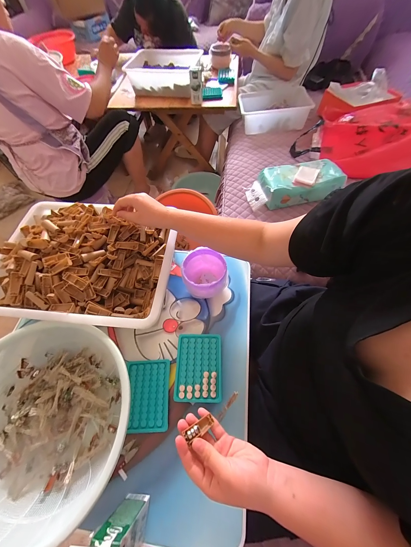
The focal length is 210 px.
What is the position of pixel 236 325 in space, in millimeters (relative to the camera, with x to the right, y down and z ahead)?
(80, 132, 523)

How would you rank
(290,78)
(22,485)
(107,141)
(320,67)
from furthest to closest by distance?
(320,67) > (290,78) > (107,141) > (22,485)

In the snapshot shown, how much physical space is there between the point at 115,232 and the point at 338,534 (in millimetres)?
622

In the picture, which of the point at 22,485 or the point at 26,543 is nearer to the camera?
the point at 26,543

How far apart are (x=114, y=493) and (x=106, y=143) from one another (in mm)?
1265

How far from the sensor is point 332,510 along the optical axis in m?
0.255

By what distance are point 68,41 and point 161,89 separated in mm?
1049

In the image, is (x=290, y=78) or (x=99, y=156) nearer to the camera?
(x=99, y=156)

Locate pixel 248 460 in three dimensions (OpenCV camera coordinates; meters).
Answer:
(0.058, 0.256, 0.280)

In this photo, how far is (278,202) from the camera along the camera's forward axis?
29.31 inches

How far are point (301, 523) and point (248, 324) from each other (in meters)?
0.329

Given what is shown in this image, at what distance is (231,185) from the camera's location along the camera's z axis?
898 millimetres

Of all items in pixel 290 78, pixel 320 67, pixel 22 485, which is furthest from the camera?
pixel 320 67

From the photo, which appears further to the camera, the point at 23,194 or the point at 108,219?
the point at 23,194

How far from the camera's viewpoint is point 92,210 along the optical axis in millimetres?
539

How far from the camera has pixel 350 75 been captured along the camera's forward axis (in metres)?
1.592

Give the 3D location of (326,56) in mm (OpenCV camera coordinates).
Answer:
(909, -1632, 1542)

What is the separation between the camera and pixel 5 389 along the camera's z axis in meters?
0.419

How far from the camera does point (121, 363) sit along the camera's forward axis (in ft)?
1.265

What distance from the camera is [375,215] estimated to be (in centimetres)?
21.8

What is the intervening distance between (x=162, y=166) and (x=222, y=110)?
2.384 feet

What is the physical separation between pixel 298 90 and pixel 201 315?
52.06 inches

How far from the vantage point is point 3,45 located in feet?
2.309
